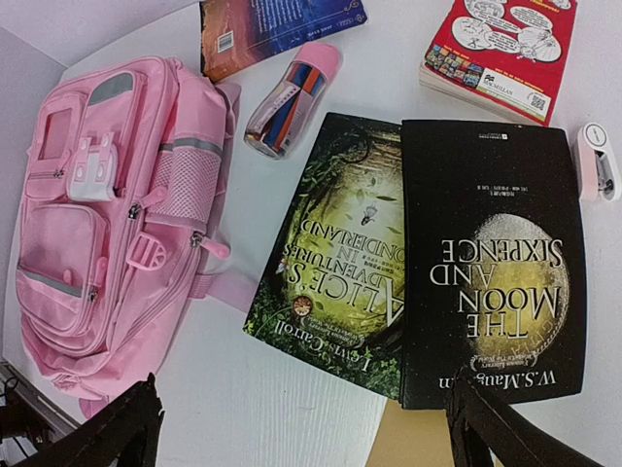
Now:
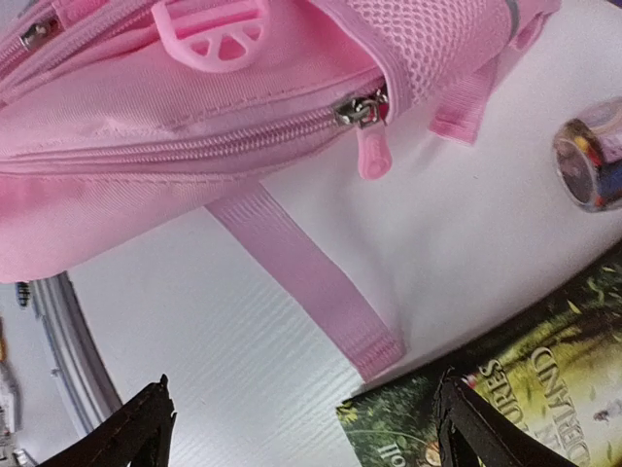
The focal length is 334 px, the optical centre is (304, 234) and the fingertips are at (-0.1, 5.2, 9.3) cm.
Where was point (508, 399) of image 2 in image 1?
[307, 253]
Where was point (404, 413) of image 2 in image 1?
[269, 301]
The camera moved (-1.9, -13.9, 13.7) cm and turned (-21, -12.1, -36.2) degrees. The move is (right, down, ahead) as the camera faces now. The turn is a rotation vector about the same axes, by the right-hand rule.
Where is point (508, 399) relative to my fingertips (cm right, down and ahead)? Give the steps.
Match in image 1: (307, 253)
Lens distortion: too large to triangulate
Depth by eye ~ 12.5 cm
Right of the camera ~ 9.7 cm
Down from the camera ~ 7.8 cm
Offset = (right, down, depth) - fingertips = (9.7, 7.8, 12.5) - (-0.1, 5.2, 9.3) = (9.8, 2.6, 3.2) cm
Between the fingers? no
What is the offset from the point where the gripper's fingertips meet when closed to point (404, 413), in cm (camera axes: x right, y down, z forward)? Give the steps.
Match in image 1: (269, 301)
Lens distortion: too large to triangulate
Depth by eye ~ 14.4 cm
Right of the camera ~ 5.0 cm
Down from the camera ~ 8.8 cm
Offset = (right, down, depth) - fingertips = (5.0, 8.8, 14.4) - (-0.1, 5.2, 9.3) = (5.1, 3.6, 5.1) cm
Between the fingers? no
